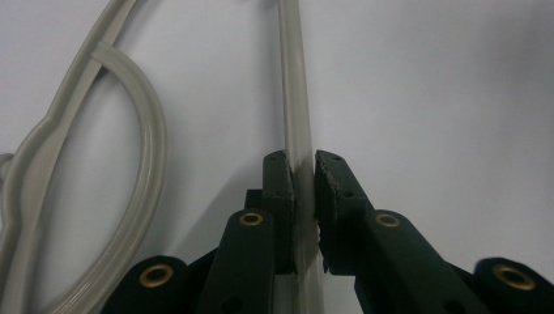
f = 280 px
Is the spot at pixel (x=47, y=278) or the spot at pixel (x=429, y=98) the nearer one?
spot at pixel (x=47, y=278)
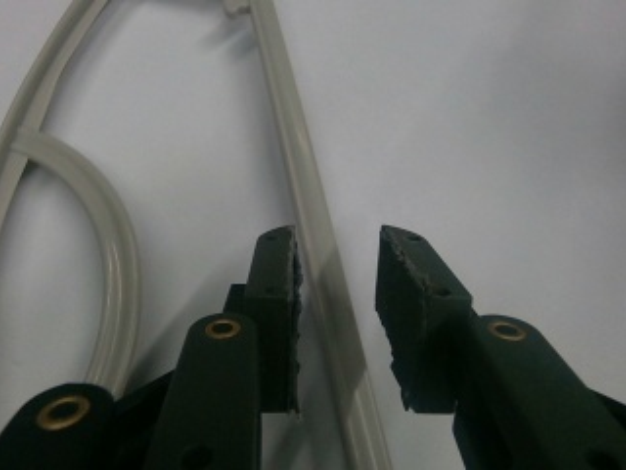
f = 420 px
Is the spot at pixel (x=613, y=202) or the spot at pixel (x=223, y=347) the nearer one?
spot at pixel (x=223, y=347)
